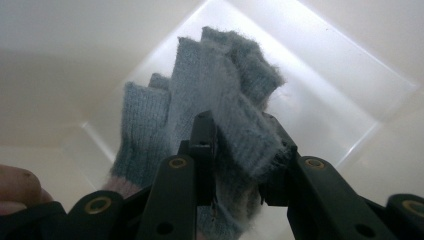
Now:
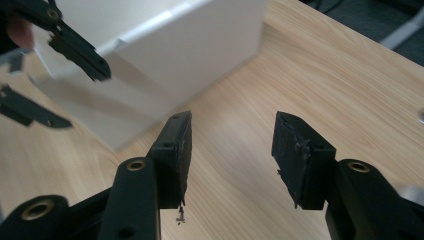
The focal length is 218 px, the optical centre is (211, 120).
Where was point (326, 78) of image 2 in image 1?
out of view
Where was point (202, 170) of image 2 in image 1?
out of view
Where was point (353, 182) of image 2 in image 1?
on the gripper
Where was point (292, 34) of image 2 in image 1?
out of view
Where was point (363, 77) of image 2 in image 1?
out of view
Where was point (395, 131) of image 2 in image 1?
out of view
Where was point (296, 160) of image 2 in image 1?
on the gripper
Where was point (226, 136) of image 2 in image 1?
out of view
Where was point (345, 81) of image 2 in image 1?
out of view
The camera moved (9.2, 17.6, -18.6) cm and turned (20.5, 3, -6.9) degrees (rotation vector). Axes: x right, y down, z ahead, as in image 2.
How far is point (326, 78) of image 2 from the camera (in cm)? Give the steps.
Same point in image 1: out of view, so can't triangulate
Depth ≈ 34.5 cm
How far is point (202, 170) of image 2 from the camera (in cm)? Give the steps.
Same point in image 1: out of view, so can't triangulate
Depth ≈ 27.9 cm
